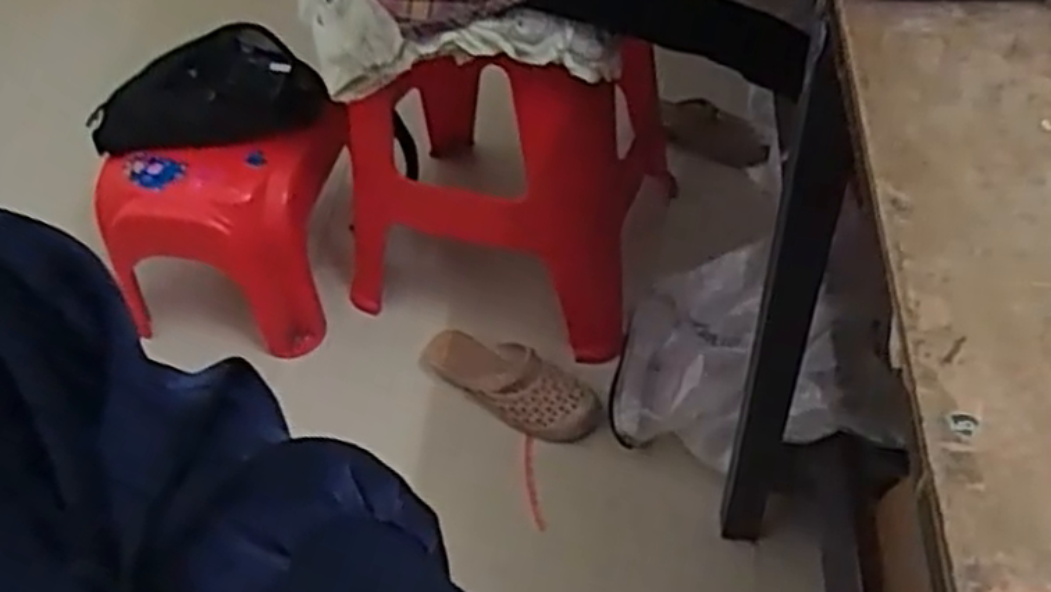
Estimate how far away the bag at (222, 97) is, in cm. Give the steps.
Edges: (92, 139), (318, 73)
Physical size ~ 29.9 cm
Size in the image = sqrt((318 - 92)**2 + (139 - 73)**2) = 235 px
Focal length ~ 990 px
Depth = focal length * physical size / size in the image = 990 * 29.9 / 235 = 126.0 cm
